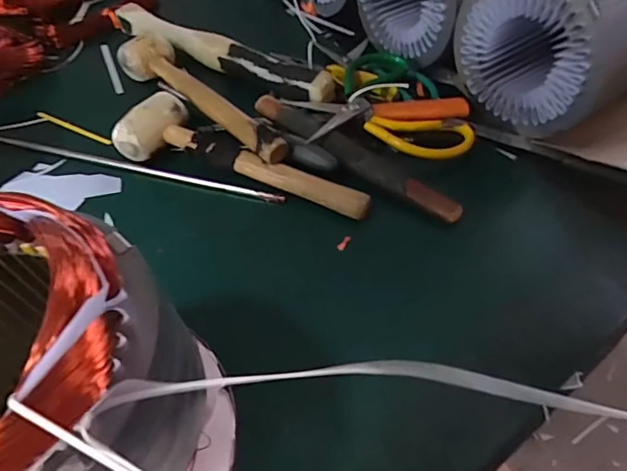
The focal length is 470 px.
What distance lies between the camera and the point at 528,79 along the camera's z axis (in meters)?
0.433

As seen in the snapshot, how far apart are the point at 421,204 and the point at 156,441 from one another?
27.1 centimetres

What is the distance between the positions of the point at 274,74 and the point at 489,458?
0.406m

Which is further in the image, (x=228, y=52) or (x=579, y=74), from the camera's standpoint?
(x=228, y=52)

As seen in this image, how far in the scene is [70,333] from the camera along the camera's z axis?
0.572 ft

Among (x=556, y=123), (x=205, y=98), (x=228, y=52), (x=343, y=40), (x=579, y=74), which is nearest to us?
(x=579, y=74)

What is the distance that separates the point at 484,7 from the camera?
43.4 cm

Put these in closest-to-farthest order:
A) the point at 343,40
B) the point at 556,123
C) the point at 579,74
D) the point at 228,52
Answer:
the point at 579,74
the point at 556,123
the point at 228,52
the point at 343,40

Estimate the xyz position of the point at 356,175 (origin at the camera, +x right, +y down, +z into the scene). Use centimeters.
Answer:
(4.0, -5.5, 42.7)

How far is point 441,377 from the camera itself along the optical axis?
273 millimetres

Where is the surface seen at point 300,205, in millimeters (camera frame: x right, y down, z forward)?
(-12, -28, 429)

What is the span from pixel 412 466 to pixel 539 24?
364mm

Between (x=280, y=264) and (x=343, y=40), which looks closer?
(x=280, y=264)

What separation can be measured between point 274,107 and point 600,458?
3.467ft

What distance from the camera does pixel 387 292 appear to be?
1.391 feet

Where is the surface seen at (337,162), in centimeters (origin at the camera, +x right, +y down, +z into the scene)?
(2.2, -6.7, 43.0)

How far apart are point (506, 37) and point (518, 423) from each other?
33.4 cm

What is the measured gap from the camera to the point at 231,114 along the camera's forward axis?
18.10 inches

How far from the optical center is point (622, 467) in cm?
100.2

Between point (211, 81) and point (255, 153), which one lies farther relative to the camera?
point (211, 81)

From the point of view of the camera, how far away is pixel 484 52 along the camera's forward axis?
46.1 cm

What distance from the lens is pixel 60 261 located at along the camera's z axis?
7.37 inches

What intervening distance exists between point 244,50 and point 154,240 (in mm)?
247
